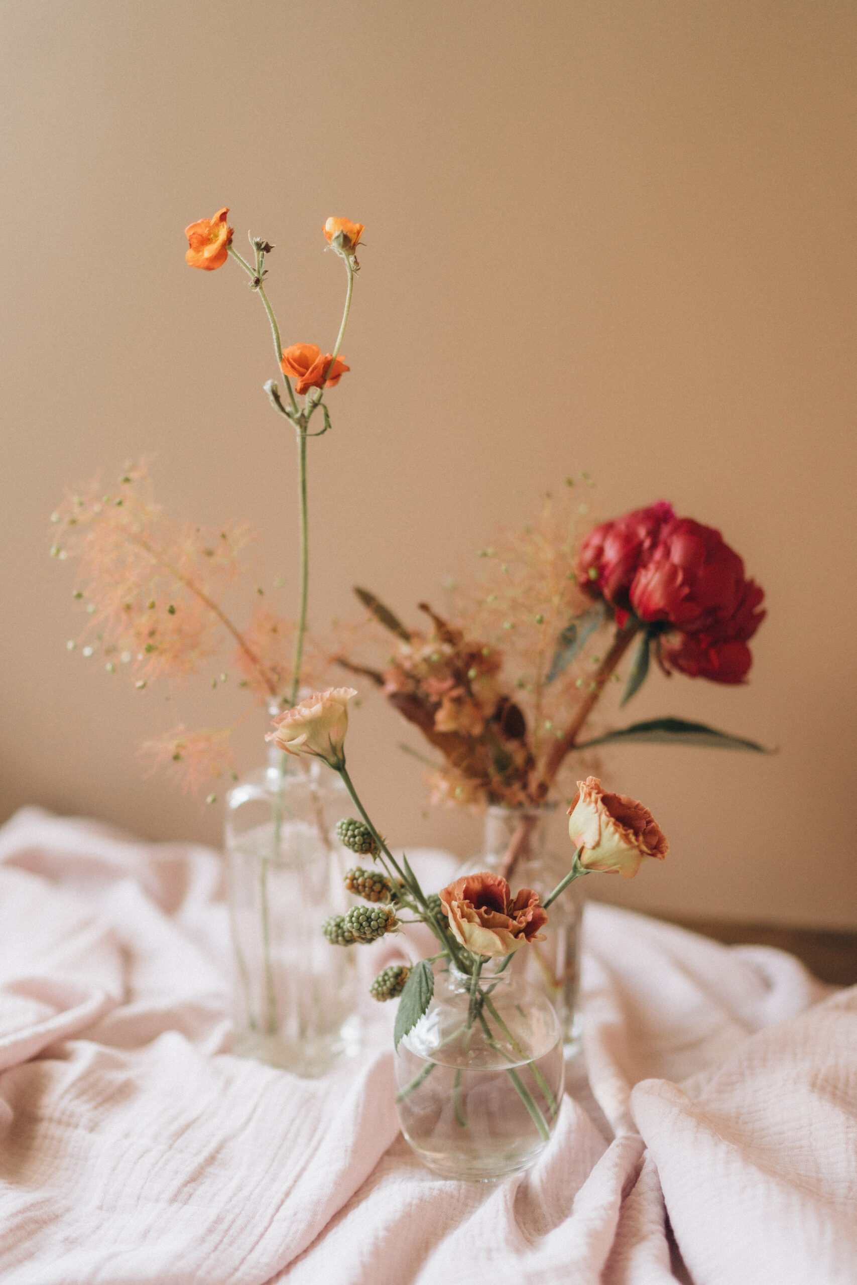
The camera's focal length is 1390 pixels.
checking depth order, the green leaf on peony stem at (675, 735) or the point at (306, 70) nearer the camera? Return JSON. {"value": "green leaf on peony stem at (675, 735)"}
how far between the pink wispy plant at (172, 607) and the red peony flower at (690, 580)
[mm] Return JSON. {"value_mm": 248}
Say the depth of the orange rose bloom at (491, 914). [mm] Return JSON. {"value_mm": 570}
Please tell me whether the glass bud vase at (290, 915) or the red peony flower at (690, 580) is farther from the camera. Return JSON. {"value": "glass bud vase"}
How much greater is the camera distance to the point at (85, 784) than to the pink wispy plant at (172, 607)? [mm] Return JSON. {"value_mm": 338}
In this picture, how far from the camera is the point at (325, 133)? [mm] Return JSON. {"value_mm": 862}
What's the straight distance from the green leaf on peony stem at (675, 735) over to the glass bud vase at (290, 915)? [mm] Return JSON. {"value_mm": 228}
